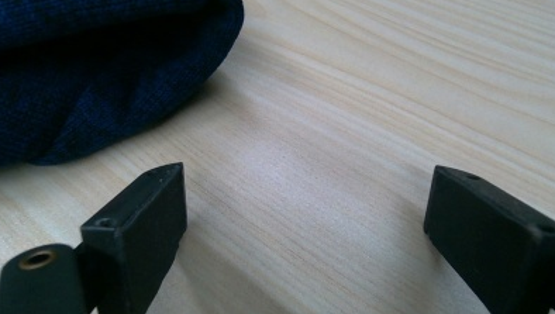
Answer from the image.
Input: the camera and the garment near (x=83, y=73) less than 7.6 inches apart?
Output: Yes
Input: Does the spot at pixel (x=178, y=9) lie beyond 5 inches of the camera?
Output: No
Input: Find the depth of the spot at pixel (x=509, y=138).
Output: 4.8 inches
Input: What's the depth of the spot at pixel (x=262, y=293) in this frame?
Output: 3.7 inches
Input: In terms of depth, which comes first from the camera: the spot at pixel (x=468, y=145) or the spot at pixel (x=262, y=282)?
Output: The spot at pixel (x=262, y=282)
Input: which is nearer, the spot at pixel (x=457, y=197) or the spot at pixel (x=234, y=179)
Output: The spot at pixel (x=457, y=197)
Input: How far do you reckon the garment near (x=83, y=73) is from the spot at pixel (x=457, y=197)?
Output: 4.9 inches
